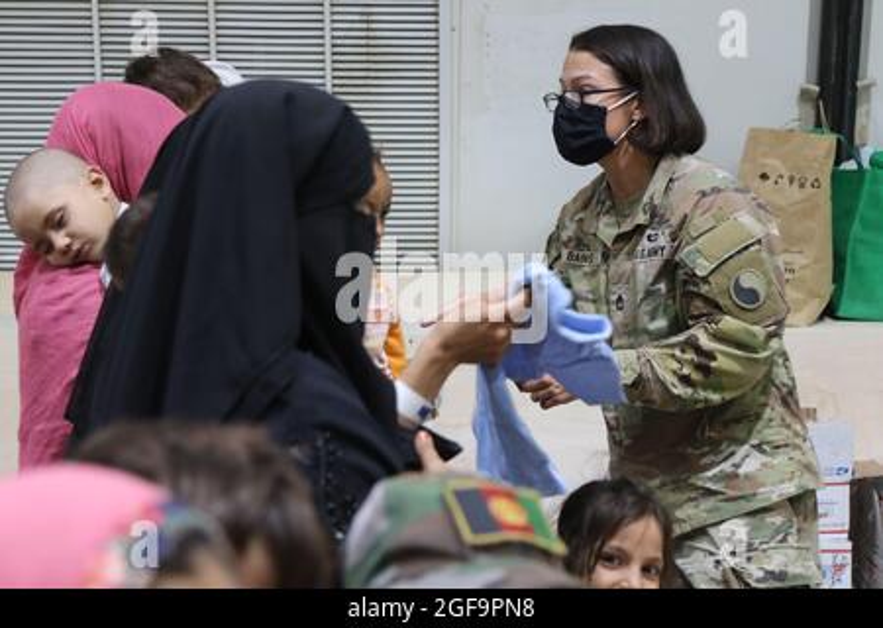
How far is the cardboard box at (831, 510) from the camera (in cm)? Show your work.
Endpoints: (833, 483), (833, 531)
Actual size ~ 14.1 cm
Size in pixels = 531 - 483 = 48 px
Focal length ~ 2330 px
Depth = focal length * actual size / size in pixels = 2330 * 14.1 / 48 = 684.4 cm
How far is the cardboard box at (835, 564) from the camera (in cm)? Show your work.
Endpoints: (835, 532), (835, 588)
Actual size ~ 16.3 cm
Size in pixels = 588 - 532 = 56 px
Depth = focal length * actual size / size in pixels = 2330 * 16.3 / 56 = 678.2 cm
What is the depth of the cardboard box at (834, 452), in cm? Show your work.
Endpoints: (831, 421), (831, 483)
Actual size ~ 18.1 cm
Size in pixels = 483 - 421 = 62 px
Depth = focal length * actual size / size in pixels = 2330 * 18.1 / 62 = 680.2 cm
